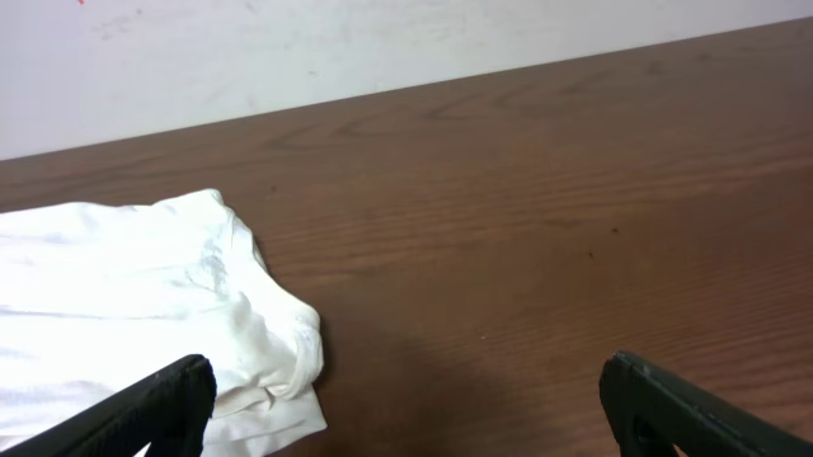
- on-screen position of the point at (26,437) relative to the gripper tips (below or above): below
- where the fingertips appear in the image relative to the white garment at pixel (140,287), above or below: below
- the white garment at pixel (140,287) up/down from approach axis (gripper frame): down by 3 in
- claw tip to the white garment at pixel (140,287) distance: 9 in
